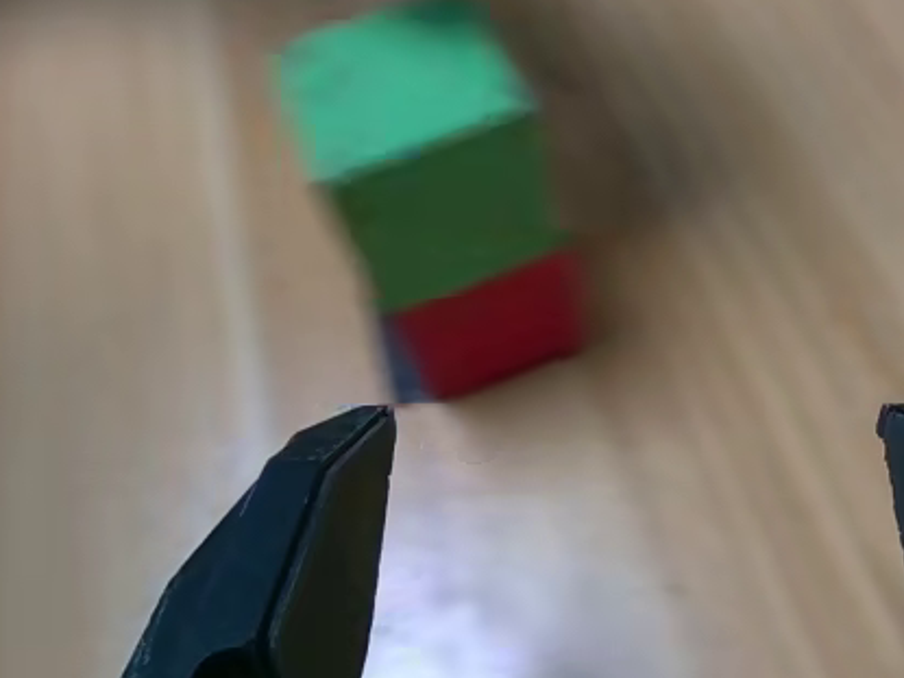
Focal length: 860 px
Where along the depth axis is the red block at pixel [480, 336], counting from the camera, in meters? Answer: 0.193 m
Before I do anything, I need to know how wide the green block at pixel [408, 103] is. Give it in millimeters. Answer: 39 mm
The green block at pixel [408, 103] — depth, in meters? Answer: 0.150 m
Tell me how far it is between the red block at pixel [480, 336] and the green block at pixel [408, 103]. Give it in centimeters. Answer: 5.8 cm
